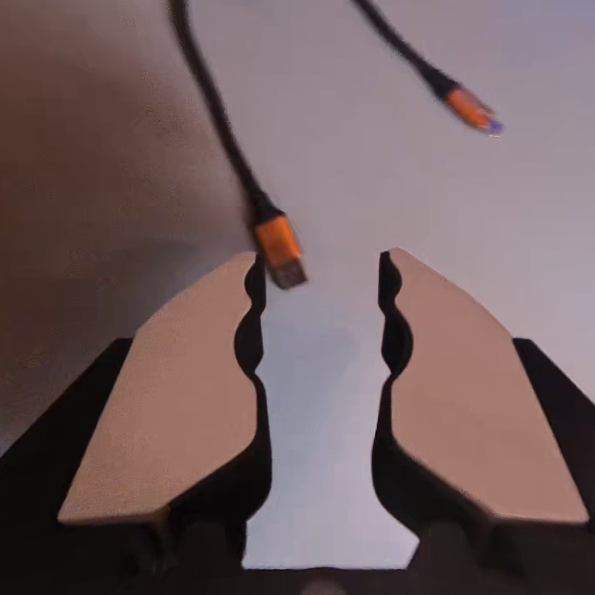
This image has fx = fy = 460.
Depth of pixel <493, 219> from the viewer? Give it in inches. 7.9
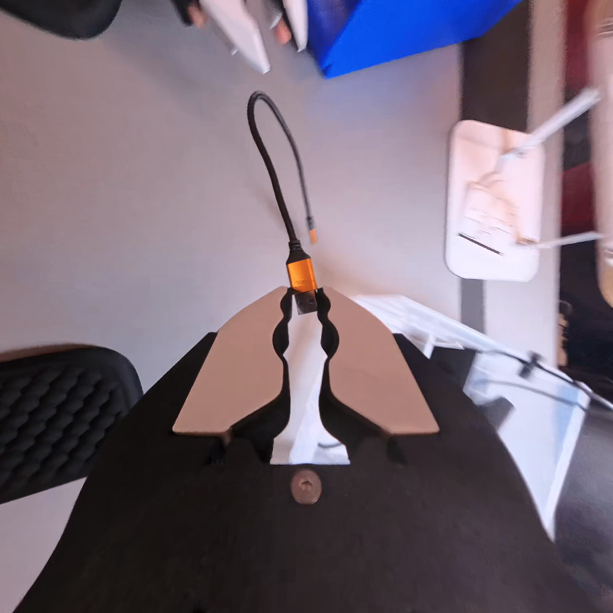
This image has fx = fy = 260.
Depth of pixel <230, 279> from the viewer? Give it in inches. 11.8
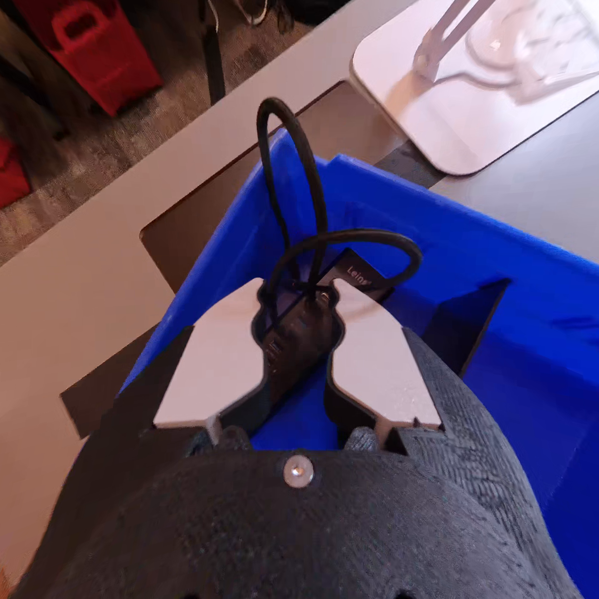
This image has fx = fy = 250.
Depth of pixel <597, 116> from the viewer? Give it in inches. 8.4
